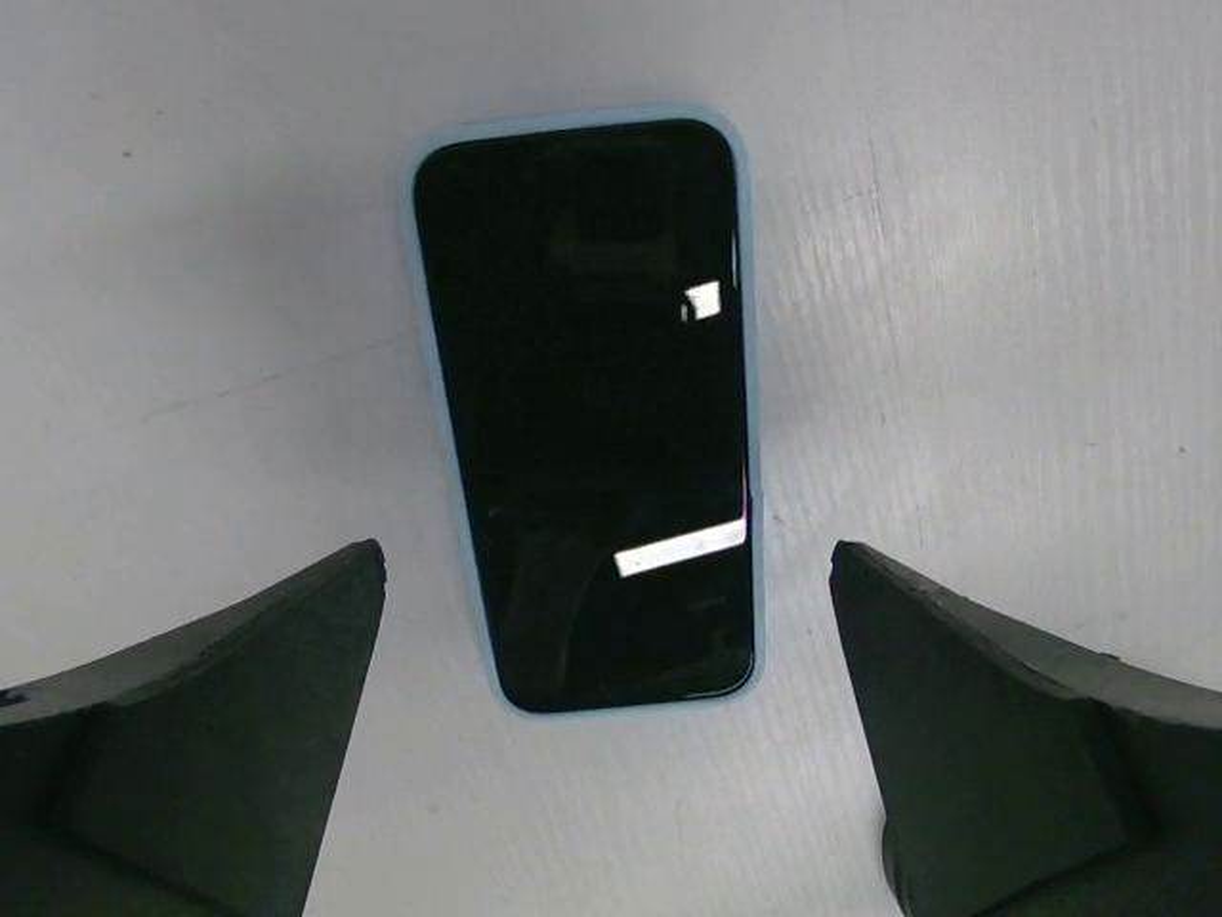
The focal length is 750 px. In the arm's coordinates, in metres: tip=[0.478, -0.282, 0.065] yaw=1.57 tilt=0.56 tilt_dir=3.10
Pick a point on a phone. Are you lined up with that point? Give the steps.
Phone: at (583, 411)
Going straight down, the gripper lands at: (605, 484)
Gap right in the picture ≈ -0.005 m
Gap up in the picture ≈ 0.019 m
Picture right, in the arm's axes = (cos(yaw), sin(yaw)) = (cos(1.57), sin(1.57)) = (0.001, 1.000)
Picture up, in the arm's axes = (-sin(yaw), cos(yaw)) = (-1.000, 0.001)
Move = gap right × picture right + gap up × picture up = -0.005 × (0.001, 1.000) + 0.019 × (-1.000, 0.001) = (-0.019, -0.005) m
Target = tip + move = (0.478, -0.282) + (-0.019, -0.005) = (0.459, -0.287) m
Length of the move = √((-0.019)² + (-0.005)²) = 0.01965 m
Lined up (within 0.02 m)? 0.01965 < 0.02, so yes
